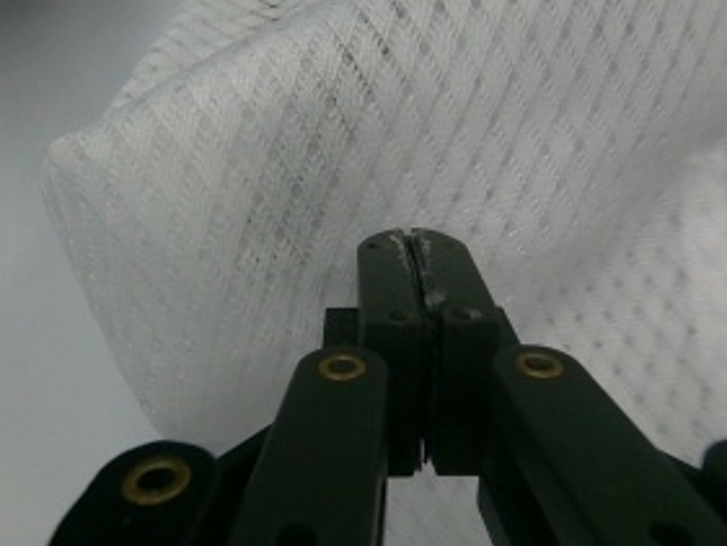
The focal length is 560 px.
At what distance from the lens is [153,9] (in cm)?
23.7

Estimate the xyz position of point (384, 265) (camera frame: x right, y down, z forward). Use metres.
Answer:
(0.004, -0.001, 0.102)

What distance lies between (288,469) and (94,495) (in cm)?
2.0

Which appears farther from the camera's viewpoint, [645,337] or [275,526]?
[645,337]

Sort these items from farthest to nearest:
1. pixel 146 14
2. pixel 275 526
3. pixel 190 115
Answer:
pixel 146 14 > pixel 190 115 > pixel 275 526

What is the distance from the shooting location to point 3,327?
190 millimetres

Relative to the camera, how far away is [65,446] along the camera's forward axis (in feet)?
0.54

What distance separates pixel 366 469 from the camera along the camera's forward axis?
0.193 ft

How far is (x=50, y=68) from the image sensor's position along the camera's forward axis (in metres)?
0.24

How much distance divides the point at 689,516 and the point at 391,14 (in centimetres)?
10.6

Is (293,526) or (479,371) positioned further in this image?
(479,371)

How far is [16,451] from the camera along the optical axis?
16.9cm

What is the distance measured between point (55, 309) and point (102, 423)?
0.153 ft

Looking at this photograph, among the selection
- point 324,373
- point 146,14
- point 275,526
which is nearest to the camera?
point 275,526

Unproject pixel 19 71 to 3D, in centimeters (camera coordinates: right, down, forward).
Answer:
(-15.1, -8.9, 24.6)

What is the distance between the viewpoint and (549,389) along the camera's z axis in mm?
70

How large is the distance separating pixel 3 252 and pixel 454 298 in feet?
0.61

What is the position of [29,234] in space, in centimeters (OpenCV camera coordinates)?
(-12.1, -1.4, 20.4)

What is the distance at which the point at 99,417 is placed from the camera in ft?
0.54

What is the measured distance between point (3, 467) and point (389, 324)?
0.15m

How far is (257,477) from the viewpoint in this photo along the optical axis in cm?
5.7

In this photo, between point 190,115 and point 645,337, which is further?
point 645,337

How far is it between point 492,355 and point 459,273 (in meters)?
0.02
